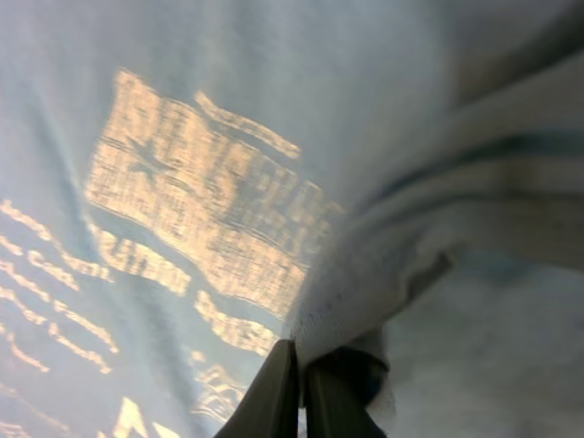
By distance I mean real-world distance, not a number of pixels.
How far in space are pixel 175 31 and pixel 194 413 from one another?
15.4cm

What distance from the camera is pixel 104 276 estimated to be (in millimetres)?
162

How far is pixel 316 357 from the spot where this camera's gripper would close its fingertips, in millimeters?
16

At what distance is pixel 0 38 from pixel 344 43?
11.9 cm

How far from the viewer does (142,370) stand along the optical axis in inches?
7.05

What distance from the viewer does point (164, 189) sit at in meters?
0.13

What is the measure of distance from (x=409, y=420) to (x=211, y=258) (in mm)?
81

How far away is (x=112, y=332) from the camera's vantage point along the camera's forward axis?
17.7 cm

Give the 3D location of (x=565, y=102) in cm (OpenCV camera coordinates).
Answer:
(5.1, -2.2, 7.1)

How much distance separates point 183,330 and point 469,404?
0.10m

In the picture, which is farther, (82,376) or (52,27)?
(82,376)

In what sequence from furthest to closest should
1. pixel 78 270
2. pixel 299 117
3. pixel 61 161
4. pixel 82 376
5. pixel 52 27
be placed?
pixel 82 376, pixel 78 270, pixel 61 161, pixel 52 27, pixel 299 117

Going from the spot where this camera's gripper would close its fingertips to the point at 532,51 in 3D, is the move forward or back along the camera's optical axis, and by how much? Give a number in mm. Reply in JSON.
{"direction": "back", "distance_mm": 24}

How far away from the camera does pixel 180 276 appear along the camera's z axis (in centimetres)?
14.2

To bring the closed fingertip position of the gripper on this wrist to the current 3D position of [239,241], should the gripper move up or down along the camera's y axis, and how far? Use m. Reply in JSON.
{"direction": "up", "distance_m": 0.028}

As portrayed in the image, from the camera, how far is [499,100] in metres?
0.08

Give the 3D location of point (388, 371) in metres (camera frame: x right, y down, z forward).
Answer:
(0.029, 0.045, 0.116)

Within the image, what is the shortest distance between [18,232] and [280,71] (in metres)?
0.15

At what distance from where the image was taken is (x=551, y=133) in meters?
0.07

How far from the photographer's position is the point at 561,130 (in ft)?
0.24

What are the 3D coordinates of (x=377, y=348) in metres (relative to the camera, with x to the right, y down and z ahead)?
(0.025, 0.038, 0.114)

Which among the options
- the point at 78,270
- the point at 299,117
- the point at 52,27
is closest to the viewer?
the point at 299,117

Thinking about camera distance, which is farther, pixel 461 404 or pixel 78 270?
pixel 78 270

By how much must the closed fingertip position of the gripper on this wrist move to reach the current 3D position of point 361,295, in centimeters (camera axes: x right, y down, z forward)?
(1.7, -1.4, 1.4)

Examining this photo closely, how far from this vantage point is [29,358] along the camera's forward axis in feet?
0.74

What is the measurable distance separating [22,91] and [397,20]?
12.9 cm

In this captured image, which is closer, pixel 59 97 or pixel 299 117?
pixel 299 117
